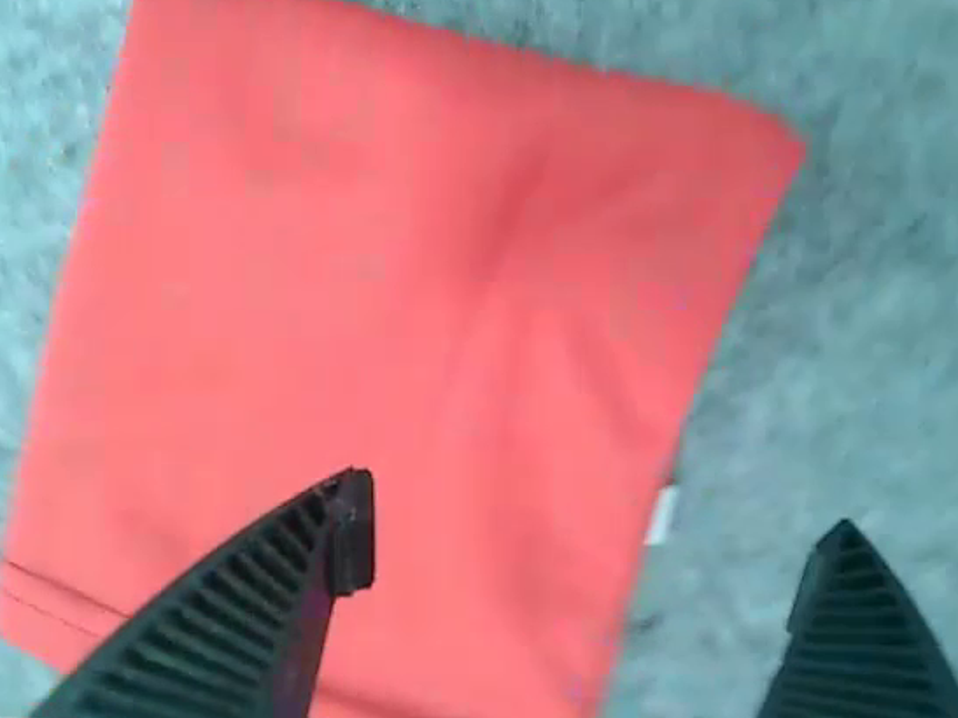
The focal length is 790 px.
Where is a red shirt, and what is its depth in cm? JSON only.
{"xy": [398, 330], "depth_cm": 19.4}
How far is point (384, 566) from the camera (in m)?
0.21
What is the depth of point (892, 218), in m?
0.17
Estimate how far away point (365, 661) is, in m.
0.22
